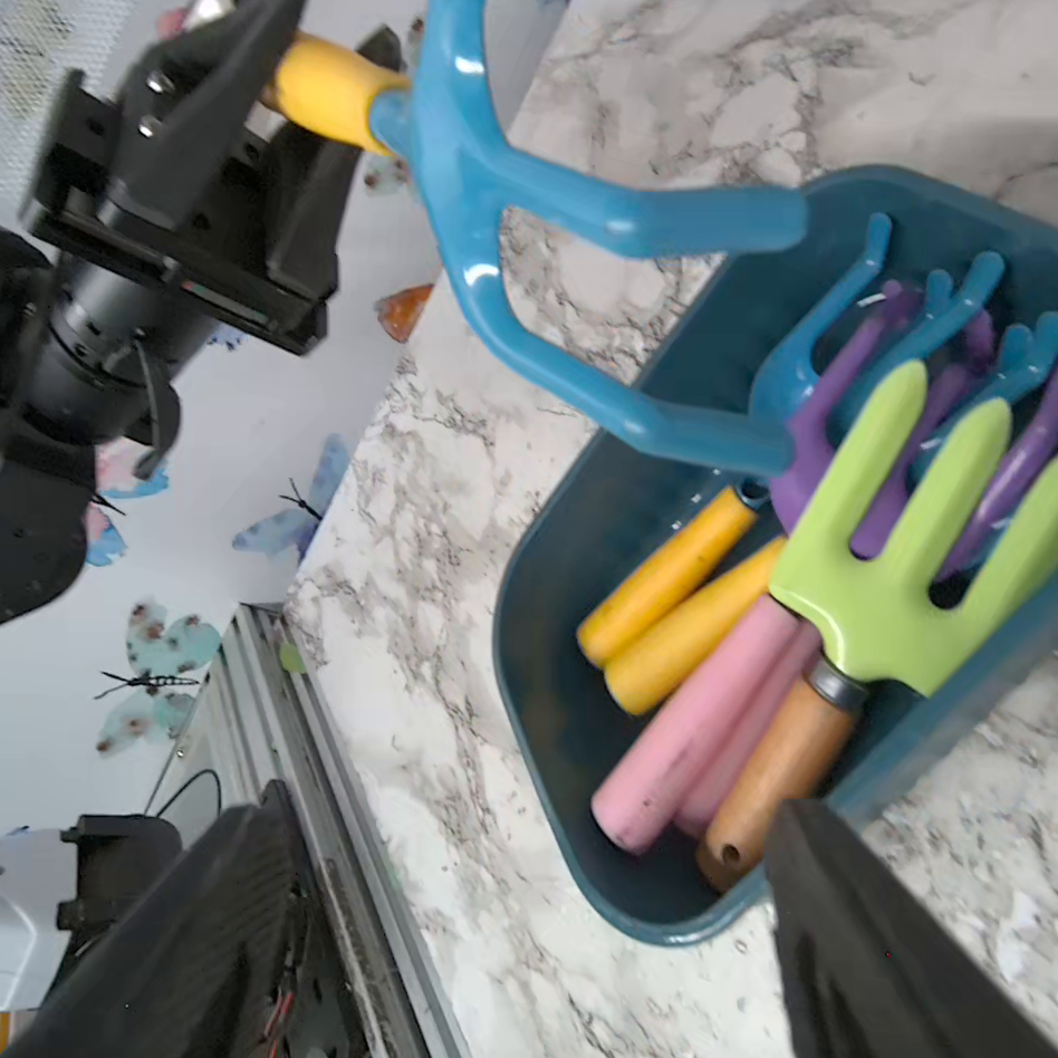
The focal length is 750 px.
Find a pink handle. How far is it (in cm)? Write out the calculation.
Pixel: (642, 792)
Edge pixels: (609, 837), (786, 610)
Apparent size = √((786 - 609)² + (837 - 610)²) = 288 px
Physical size ≈ 10.0 cm
Depth = focal length · physical size / apparent size = 750 · 10.0 / 288 = 26.0 cm
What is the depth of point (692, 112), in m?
0.454
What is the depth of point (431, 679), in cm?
47.1
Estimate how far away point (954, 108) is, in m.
0.319
